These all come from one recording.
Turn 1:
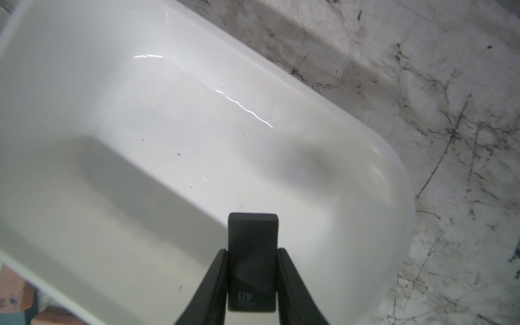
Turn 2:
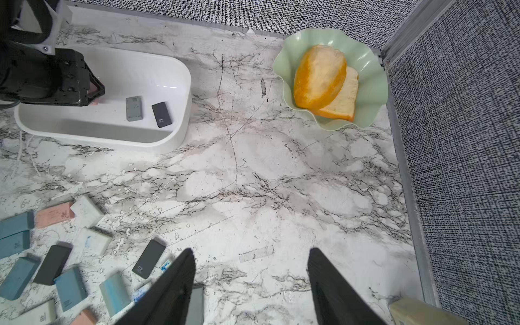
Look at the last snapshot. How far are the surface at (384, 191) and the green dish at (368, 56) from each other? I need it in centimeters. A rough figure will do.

26 centimetres

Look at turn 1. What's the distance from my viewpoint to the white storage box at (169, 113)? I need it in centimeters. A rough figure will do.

16 centimetres

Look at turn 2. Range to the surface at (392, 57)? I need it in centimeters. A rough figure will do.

46 centimetres

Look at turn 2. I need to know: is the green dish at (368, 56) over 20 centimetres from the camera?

yes

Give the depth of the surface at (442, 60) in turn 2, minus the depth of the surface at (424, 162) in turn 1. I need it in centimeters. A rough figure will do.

21 centimetres

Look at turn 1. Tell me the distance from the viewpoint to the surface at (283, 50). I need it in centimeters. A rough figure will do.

16 centimetres

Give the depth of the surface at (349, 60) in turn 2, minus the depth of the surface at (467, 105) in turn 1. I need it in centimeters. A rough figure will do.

24 centimetres

